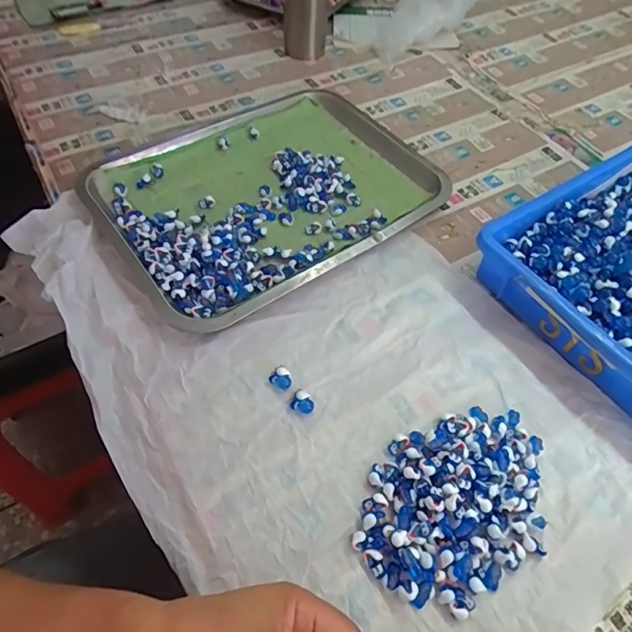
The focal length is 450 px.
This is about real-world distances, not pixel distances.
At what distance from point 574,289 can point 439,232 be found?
5.92 inches

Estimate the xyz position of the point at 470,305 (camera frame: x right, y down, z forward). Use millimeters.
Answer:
(150, -10, 437)

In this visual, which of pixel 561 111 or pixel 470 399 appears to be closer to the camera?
pixel 470 399

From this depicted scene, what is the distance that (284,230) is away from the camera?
47.7 cm

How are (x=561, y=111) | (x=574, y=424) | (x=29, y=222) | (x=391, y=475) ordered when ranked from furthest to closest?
(x=561, y=111) → (x=29, y=222) → (x=574, y=424) → (x=391, y=475)

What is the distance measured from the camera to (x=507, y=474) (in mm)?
331

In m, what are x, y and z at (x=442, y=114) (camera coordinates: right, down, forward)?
(0.175, -0.278, 0.620)

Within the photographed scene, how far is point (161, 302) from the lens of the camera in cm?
42.3

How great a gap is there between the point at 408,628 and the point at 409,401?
157 millimetres

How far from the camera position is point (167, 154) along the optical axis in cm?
52.6

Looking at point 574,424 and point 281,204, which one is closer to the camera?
point 574,424

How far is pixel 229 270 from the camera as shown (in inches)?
16.91

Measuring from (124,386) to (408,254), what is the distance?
0.982 ft

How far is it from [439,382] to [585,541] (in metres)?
0.15

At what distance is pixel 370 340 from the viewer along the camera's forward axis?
1.331 ft

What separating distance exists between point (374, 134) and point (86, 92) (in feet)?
1.36

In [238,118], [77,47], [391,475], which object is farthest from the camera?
[77,47]

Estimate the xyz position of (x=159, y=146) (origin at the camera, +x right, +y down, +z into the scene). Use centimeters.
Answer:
(-18.1, -19.6, 52.1)

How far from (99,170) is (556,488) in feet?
1.73

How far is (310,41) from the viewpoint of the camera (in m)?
0.67

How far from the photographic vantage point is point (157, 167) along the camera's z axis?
1.691ft

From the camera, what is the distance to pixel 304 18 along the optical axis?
63.7cm

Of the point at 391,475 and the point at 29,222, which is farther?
the point at 29,222
